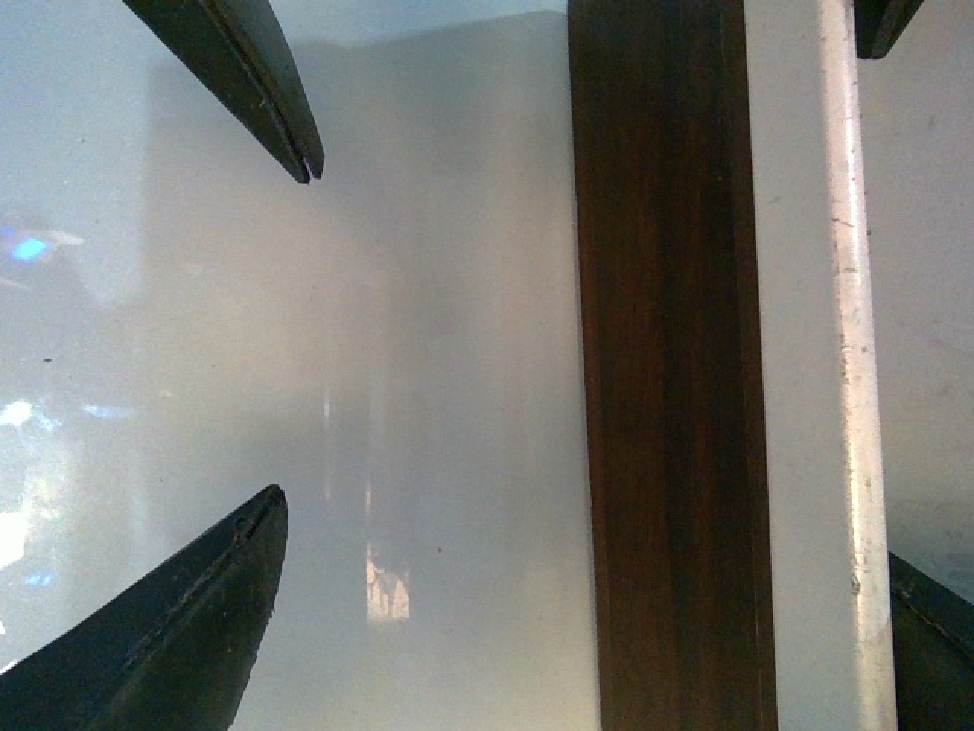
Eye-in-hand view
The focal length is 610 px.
From the camera's perspective on the wrist, up or down to point at the handle at (x=853, y=381)?
Up

How far does the camera sit from the handle at (x=853, y=381)?
Around 7 centimetres

Should the jaws be shifted right to match up with the handle at (x=853, y=381)? True or false?
True

